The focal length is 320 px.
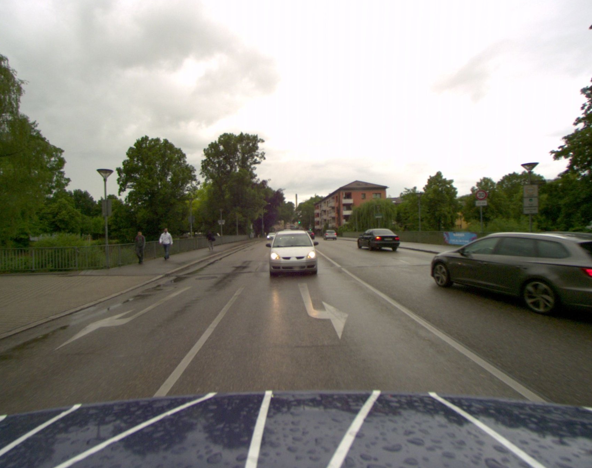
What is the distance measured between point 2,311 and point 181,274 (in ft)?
21.3

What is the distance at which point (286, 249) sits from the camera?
11.9m

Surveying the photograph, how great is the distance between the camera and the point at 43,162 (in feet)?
69.4

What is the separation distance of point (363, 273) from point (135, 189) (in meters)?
54.5

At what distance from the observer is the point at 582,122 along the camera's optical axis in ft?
69.8

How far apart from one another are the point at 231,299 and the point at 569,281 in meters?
6.42

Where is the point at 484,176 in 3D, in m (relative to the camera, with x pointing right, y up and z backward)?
(40.05, 12.39, -72.46)

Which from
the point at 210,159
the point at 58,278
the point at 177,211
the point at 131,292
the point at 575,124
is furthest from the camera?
the point at 210,159

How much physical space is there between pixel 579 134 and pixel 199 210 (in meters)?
69.0

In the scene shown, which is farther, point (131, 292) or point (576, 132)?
point (576, 132)

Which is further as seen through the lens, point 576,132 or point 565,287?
point 576,132

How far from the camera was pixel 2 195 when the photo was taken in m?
18.1

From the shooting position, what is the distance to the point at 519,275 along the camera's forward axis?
625 centimetres

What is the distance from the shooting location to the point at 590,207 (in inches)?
938

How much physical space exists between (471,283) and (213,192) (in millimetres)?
66348

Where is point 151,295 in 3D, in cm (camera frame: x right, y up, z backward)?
(-415, -174, -878)

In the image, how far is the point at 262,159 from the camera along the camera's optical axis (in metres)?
67.5

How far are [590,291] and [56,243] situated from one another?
54728 mm

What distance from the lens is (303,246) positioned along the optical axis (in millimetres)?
12234

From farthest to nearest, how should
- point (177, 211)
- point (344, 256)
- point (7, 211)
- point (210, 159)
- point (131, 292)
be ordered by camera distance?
point (210, 159)
point (177, 211)
point (7, 211)
point (344, 256)
point (131, 292)

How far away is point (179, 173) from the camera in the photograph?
186 feet

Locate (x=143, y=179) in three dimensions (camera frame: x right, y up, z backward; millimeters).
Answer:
(-27087, 9596, -53650)

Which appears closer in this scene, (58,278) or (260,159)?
(58,278)
